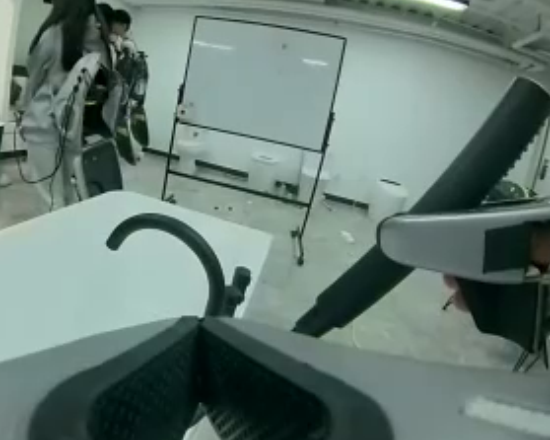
Input: How much distance separates the camera from point column 300, row 247?
[A] 3.35 meters
[B] 4.76 meters
[C] 2.37 meters
Output: C
Input: Point column 282, row 306 nearer to the lens than point column 332, row 220?
[A] Yes
[B] No
Output: A
Input: Please report the distance between the lens and point column 219, row 141.
[A] 4.01 meters
[B] 1.88 meters
Output: A
Input: Say the depth of point column 217, row 56.
[A] 2.05 meters
[B] 2.88 meters
Output: A
